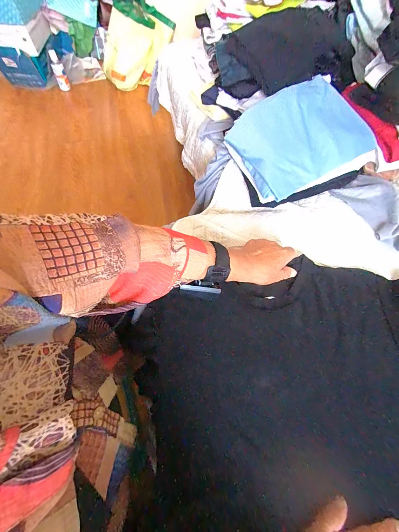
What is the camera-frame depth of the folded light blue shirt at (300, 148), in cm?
49.4
